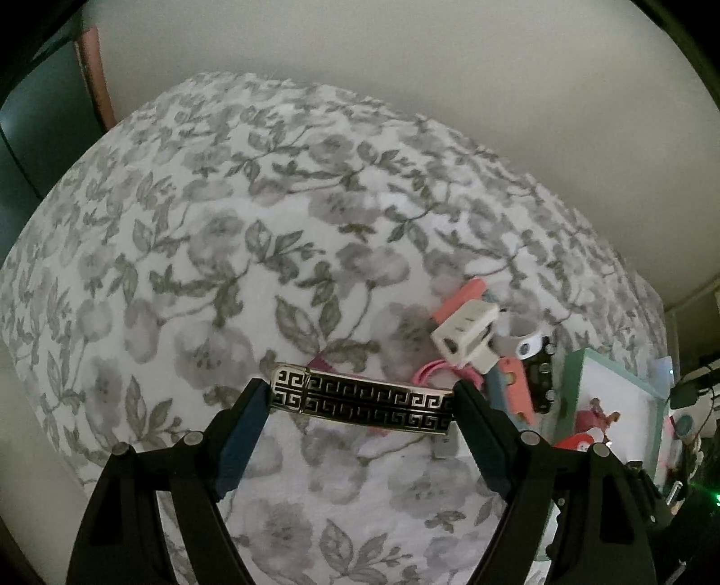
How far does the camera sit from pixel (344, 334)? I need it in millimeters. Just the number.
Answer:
226
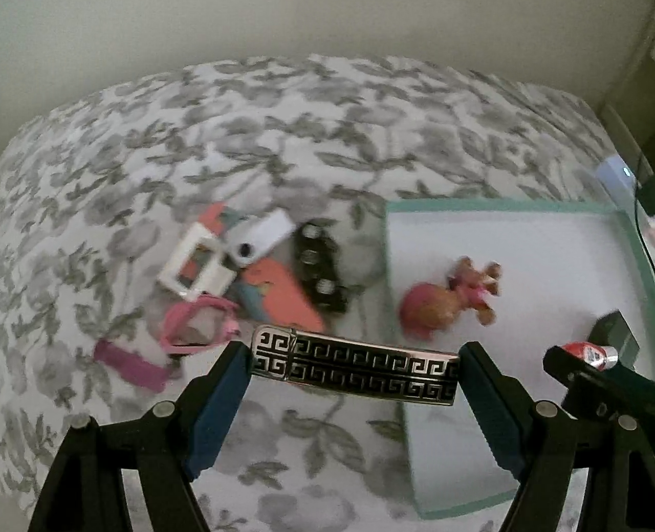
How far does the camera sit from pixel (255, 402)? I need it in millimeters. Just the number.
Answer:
209
